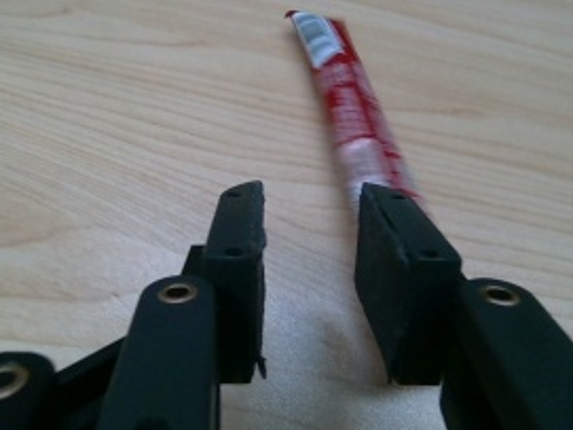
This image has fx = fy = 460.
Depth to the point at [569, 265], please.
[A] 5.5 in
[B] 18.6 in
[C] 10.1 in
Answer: [A]
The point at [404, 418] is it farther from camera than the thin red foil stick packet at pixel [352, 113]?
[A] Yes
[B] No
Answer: [B]
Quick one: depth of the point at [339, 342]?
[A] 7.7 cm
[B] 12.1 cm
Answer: [B]
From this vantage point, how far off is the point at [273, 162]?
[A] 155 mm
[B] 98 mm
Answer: [A]
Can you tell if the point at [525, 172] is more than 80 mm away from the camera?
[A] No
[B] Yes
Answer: [B]
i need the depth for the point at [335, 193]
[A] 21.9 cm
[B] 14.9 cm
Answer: [B]
